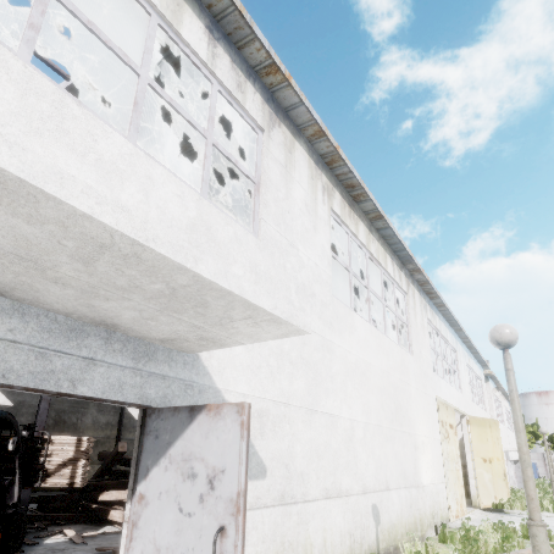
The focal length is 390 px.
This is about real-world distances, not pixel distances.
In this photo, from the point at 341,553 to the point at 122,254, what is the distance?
6119mm

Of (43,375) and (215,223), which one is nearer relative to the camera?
(43,375)

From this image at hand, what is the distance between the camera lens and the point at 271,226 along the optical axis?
20.6 feet

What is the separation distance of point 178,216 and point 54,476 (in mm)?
6292

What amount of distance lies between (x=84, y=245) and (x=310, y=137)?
6901 mm

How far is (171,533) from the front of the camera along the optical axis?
9.30ft

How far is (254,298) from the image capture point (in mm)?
2790

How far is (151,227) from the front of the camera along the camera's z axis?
7.01ft

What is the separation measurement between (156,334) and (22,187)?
208 centimetres

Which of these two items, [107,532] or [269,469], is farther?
[107,532]

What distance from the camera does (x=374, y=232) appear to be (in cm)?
1098

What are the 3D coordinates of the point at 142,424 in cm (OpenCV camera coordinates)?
(-128, 140, 354)

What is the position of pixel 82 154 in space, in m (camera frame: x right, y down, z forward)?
(-1.78, -1.09, 3.67)

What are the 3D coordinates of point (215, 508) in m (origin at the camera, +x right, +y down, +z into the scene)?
(-0.46, 1.72, 2.71)

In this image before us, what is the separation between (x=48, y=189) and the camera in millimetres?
1693

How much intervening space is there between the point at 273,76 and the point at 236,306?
18.1ft

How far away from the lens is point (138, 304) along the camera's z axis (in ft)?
9.33

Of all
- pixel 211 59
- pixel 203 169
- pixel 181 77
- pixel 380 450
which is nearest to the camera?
pixel 203 169

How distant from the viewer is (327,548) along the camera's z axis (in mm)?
5514

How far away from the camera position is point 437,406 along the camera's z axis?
13.1 metres

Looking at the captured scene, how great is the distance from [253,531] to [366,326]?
5533mm

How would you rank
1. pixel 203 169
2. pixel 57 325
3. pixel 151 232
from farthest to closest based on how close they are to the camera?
pixel 203 169
pixel 57 325
pixel 151 232

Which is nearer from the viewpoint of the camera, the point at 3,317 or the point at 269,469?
the point at 3,317
